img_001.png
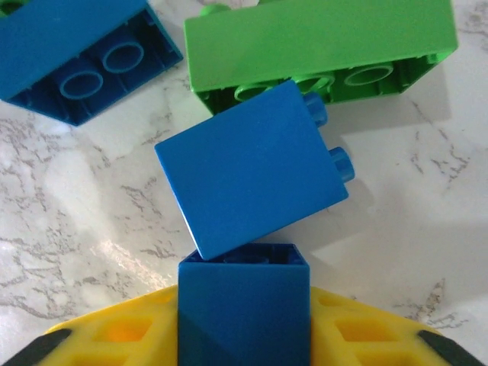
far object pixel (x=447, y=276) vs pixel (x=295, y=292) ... pixel (x=447, y=276)
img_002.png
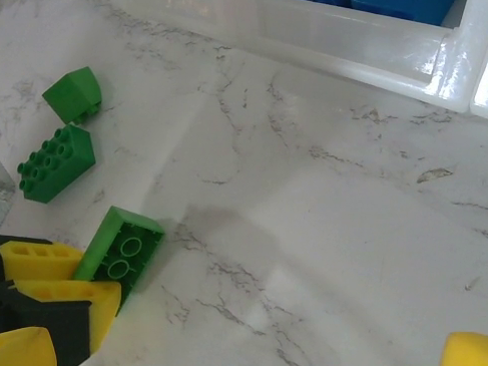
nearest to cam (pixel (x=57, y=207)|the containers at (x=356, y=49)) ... the containers at (x=356, y=49)
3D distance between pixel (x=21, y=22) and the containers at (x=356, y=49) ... 41.1 cm
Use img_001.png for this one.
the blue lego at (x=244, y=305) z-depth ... 7.1 cm
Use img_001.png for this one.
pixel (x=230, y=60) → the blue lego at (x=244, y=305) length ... 6.0 cm
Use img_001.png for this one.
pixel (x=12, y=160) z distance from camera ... 11.3 cm
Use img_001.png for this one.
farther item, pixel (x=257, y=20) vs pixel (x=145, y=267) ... pixel (x=145, y=267)
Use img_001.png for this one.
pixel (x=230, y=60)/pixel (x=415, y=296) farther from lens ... pixel (x=415, y=296)
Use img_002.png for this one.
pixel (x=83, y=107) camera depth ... 30.8 cm
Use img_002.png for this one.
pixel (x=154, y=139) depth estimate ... 27.7 cm
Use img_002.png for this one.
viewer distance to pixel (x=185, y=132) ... 26.4 cm
